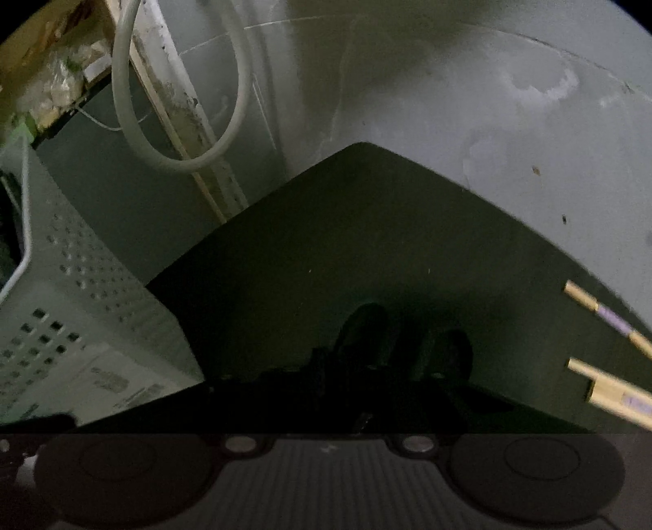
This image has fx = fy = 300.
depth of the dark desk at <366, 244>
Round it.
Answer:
roughly 21 centimetres
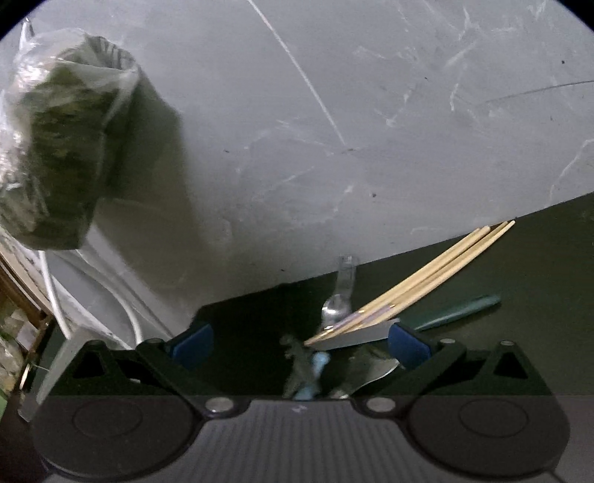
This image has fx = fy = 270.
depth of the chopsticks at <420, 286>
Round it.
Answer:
roughly 23 centimetres
